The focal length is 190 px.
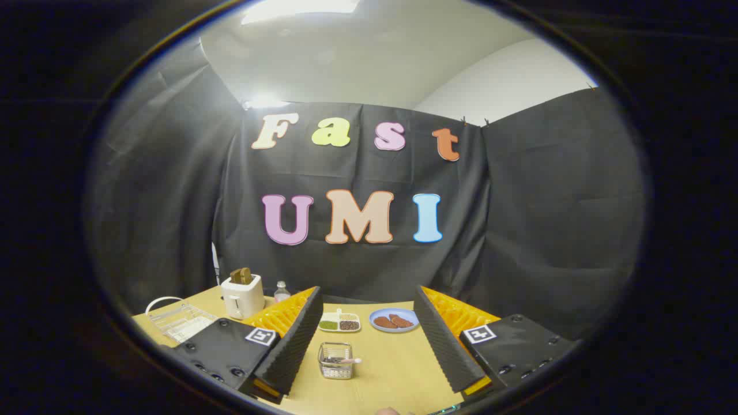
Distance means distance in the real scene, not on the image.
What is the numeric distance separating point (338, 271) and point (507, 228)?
951mm

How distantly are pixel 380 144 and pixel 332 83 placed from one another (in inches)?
64.44

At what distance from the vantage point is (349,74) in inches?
62.96

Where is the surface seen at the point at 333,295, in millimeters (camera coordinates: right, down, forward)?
(-202, 480, 880)

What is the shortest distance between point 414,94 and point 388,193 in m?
2.064

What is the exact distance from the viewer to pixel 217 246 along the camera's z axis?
32.31 inches

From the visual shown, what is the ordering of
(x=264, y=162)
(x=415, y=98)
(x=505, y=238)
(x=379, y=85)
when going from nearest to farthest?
(x=505, y=238)
(x=264, y=162)
(x=379, y=85)
(x=415, y=98)

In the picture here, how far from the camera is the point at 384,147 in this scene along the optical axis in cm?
105.1

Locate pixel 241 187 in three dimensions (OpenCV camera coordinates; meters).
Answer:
(-0.767, -0.190, 0.903)

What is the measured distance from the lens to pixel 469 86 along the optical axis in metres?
1.275

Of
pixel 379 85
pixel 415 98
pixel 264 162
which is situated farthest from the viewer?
pixel 415 98

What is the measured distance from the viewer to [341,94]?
1978 mm

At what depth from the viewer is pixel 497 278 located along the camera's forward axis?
2.653ft

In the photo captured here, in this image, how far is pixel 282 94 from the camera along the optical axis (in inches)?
68.75

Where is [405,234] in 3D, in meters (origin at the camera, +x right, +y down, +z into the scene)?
(0.170, 0.113, 0.959)

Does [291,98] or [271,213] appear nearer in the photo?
[271,213]

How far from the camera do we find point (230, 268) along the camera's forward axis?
82.4 cm

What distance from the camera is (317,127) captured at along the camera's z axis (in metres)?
1.032

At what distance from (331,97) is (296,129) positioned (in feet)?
5.089

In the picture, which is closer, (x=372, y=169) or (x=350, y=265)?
(x=350, y=265)

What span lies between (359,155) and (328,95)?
176.8cm

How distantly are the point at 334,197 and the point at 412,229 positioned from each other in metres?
0.446

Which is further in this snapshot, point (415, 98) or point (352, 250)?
point (415, 98)
